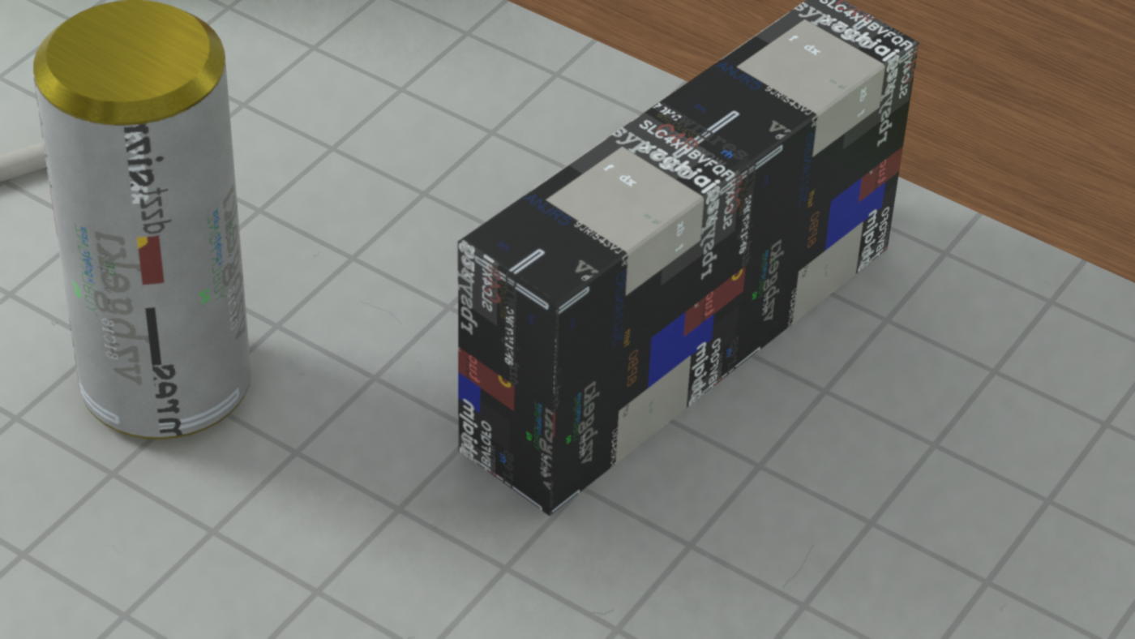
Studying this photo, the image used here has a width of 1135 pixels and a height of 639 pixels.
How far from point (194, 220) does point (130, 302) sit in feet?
0.111

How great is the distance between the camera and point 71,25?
74.2cm

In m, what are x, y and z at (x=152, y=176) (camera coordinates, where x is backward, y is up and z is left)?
(-0.734, 0.040, 0.115)

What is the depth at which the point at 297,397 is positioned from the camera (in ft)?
2.713

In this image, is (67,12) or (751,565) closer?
(751,565)

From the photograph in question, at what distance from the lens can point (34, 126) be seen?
916 mm

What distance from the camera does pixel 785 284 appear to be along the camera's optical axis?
0.836 m

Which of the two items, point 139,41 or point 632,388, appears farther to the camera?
point 632,388

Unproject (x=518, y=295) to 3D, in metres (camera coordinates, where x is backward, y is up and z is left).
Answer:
(-0.743, 0.007, 0.014)

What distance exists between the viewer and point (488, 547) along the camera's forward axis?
0.785 m

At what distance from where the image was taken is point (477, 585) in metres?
0.775

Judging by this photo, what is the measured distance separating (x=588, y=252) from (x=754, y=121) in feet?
0.252

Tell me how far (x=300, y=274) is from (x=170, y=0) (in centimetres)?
15.5

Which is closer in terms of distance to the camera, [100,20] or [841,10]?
[100,20]

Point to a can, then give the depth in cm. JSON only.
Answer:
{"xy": [146, 215], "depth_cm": 74.3}

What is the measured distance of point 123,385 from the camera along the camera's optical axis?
793 mm

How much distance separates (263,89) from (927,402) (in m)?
0.264

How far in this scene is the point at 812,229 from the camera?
83.1 centimetres
